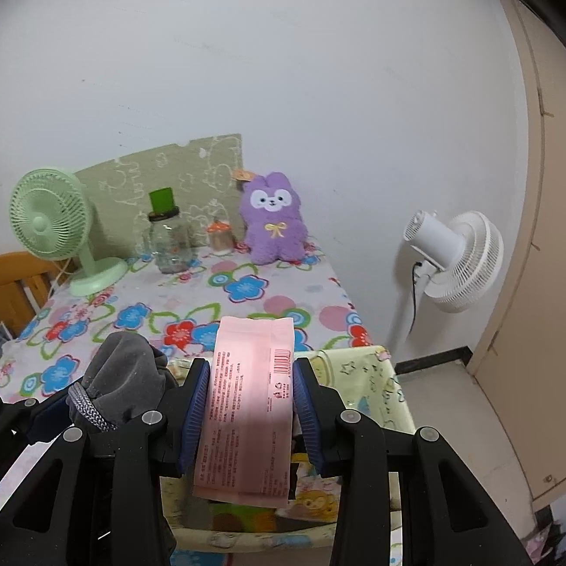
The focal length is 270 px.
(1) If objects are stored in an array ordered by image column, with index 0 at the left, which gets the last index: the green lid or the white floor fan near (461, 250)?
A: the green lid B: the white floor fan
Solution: B: the white floor fan
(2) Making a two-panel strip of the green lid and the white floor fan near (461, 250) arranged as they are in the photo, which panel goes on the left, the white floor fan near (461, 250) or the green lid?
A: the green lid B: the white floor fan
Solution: A: the green lid
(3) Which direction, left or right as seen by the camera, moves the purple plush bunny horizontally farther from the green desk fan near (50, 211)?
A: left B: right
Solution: B: right
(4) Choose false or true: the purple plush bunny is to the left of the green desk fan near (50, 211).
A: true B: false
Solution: B: false
